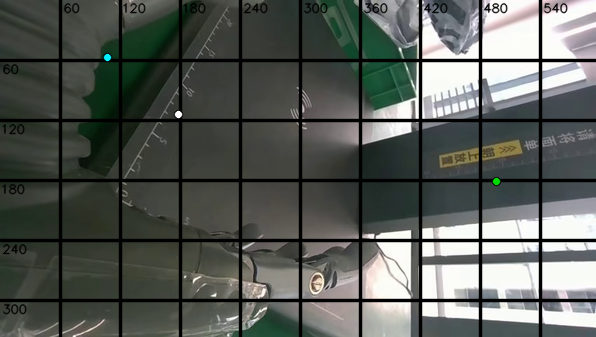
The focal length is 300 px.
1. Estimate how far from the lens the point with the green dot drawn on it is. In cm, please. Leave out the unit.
35.1
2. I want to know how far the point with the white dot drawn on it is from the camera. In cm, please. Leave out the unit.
21.8
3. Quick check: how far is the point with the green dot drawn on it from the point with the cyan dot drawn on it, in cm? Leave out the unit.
40.1
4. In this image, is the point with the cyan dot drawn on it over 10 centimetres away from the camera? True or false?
true
